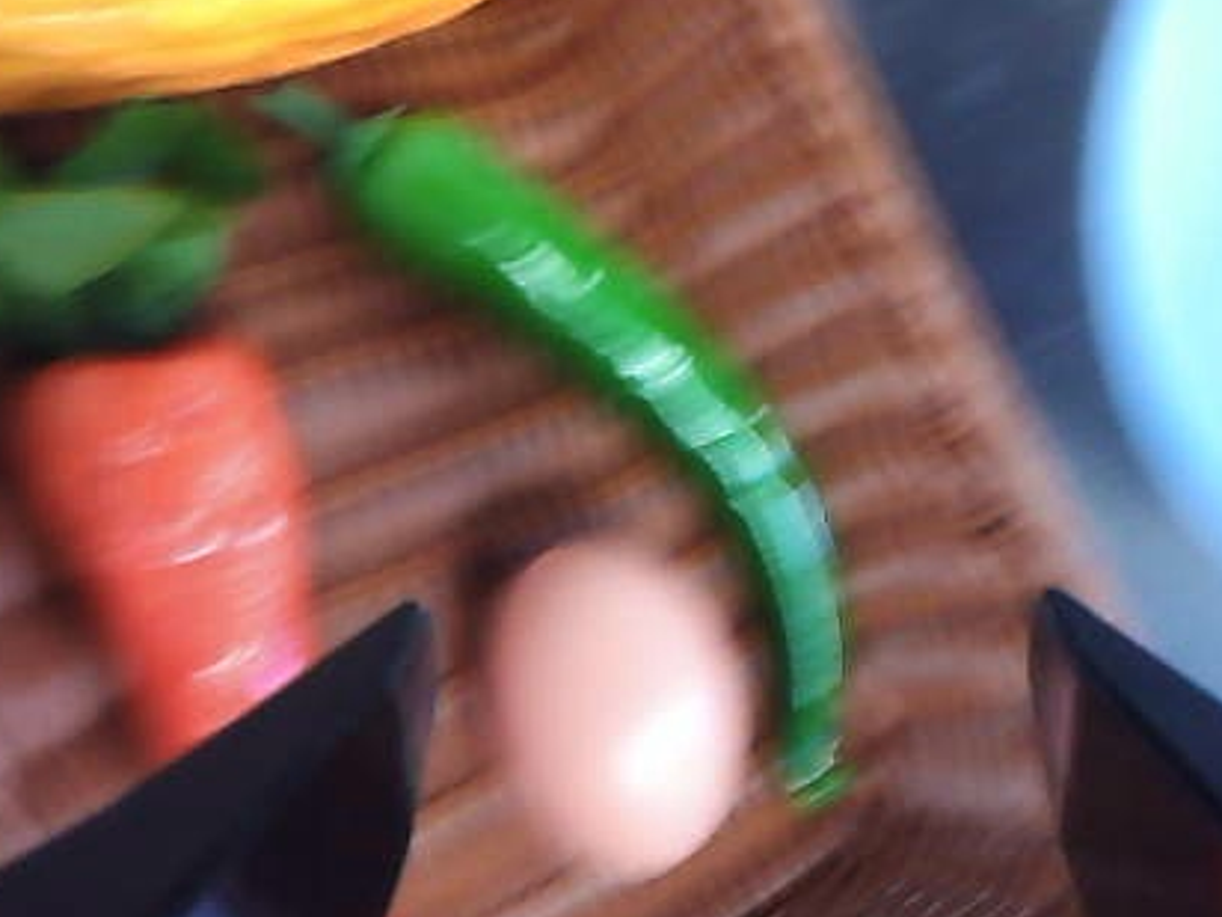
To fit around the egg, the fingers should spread 5cm.
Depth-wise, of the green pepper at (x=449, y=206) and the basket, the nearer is the green pepper.
